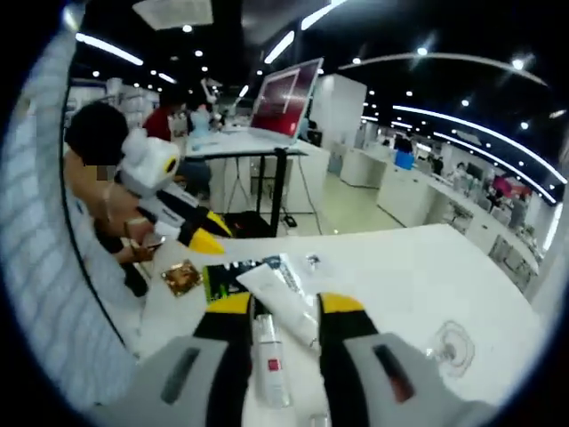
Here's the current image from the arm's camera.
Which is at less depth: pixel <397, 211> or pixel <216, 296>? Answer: Of the two, pixel <397, 211> and pixel <216, 296>, the one nearest the camera is pixel <216, 296>.
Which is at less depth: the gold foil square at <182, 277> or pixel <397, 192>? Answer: Of the two, the gold foil square at <182, 277> and pixel <397, 192>, the one nearest the camera is the gold foil square at <182, 277>.
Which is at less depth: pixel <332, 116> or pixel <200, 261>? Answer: Of the two, pixel <332, 116> and pixel <200, 261>, the one nearest the camera is pixel <200, 261>.
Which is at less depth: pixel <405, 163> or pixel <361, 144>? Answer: Of the two, pixel <405, 163> and pixel <361, 144>, the one nearest the camera is pixel <405, 163>.
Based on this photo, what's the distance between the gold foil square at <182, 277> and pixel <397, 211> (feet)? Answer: The gold foil square at <182, 277> and pixel <397, 211> sit about 8.9 ft from each other.
